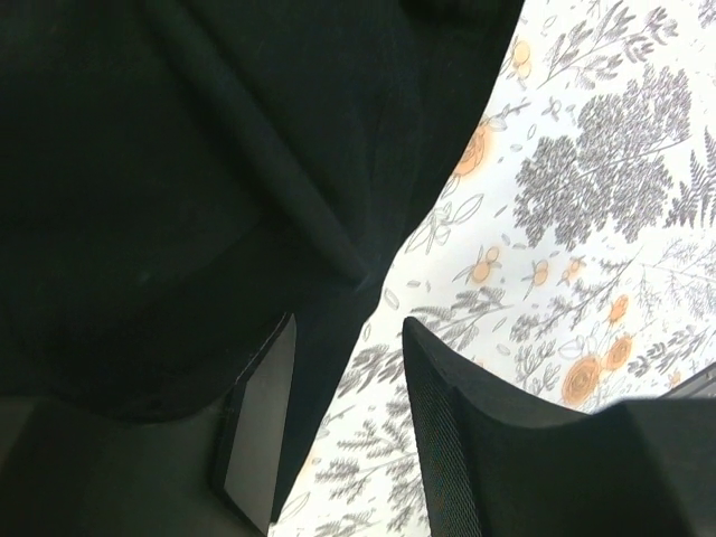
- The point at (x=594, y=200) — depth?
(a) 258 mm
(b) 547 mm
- a
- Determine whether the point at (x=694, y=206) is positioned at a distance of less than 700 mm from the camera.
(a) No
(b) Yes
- b
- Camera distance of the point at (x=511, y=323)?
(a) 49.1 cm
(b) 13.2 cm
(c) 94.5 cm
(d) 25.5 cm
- d
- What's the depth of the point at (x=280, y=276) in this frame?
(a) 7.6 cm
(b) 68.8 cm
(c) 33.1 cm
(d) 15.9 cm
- d
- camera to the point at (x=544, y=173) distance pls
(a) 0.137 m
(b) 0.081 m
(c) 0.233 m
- c
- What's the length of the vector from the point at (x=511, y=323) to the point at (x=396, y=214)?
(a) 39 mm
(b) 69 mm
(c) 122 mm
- c
